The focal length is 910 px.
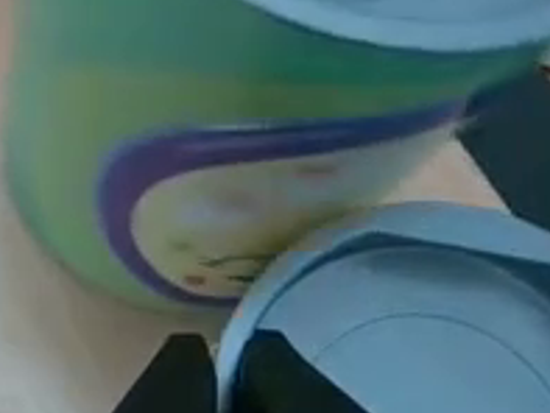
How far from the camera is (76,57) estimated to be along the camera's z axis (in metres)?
0.102

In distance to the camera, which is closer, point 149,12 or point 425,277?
point 149,12

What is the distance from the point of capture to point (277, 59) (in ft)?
0.291

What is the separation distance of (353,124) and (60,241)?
0.062 metres

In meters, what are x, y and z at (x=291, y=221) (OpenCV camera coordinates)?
(0.002, 0.002, 0.119)

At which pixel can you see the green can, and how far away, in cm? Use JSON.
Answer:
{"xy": [291, 23], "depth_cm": 8.3}

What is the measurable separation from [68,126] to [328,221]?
0.116 ft

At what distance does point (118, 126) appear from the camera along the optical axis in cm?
10.7

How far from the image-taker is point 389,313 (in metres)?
0.119

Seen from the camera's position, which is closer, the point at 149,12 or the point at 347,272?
the point at 149,12

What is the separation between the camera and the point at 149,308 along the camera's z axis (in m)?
0.149

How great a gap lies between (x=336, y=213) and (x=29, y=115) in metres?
0.044

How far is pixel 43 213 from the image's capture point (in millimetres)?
139

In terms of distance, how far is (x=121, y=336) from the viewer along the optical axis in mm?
147

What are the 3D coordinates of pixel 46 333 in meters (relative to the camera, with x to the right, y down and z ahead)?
(-0.037, 0.021, 0.144)

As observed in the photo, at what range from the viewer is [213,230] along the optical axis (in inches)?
4.77

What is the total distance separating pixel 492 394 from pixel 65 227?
0.212 ft
